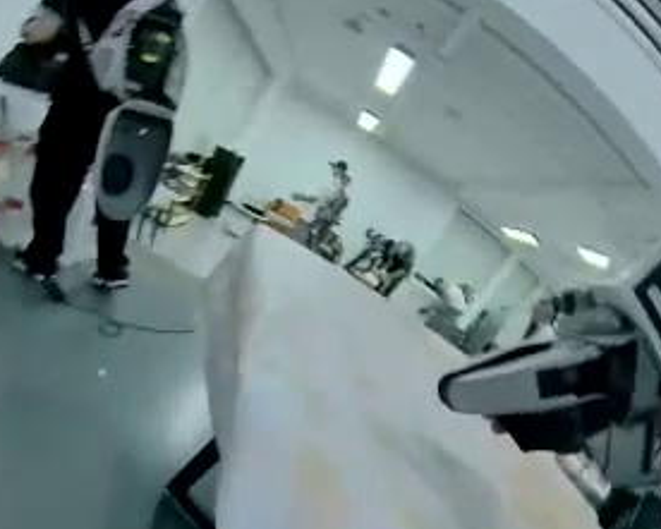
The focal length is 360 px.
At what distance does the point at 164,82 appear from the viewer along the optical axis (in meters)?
1.277

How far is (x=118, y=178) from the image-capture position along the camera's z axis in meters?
1.231

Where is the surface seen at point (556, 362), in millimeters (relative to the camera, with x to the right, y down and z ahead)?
(131, 47, 195)

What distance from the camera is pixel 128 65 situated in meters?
1.187

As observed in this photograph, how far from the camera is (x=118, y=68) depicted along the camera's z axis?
1.145 meters

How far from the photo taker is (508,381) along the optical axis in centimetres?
20.2

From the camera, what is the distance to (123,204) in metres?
1.263

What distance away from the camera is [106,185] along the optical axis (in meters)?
1.208

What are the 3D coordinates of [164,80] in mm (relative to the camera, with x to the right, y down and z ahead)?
(-566, -718, 1274)

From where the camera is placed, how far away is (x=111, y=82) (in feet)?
3.743

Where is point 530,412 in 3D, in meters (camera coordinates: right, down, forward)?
(0.128, 0.082, 0.205)

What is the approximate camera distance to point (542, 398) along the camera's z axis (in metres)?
0.191
